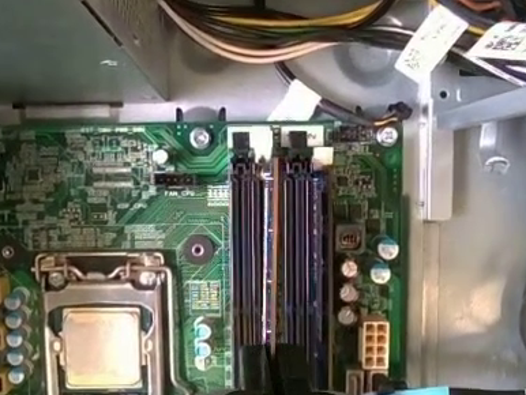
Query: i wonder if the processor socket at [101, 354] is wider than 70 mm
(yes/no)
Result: No
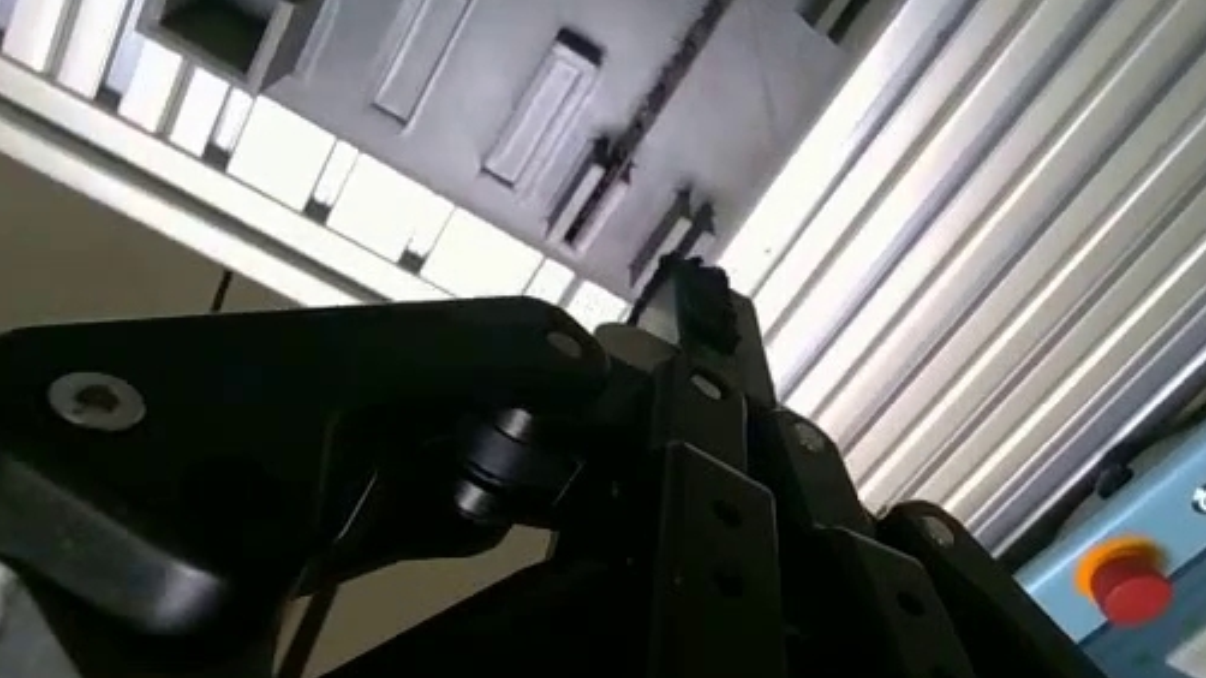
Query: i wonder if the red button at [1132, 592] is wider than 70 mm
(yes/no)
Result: No
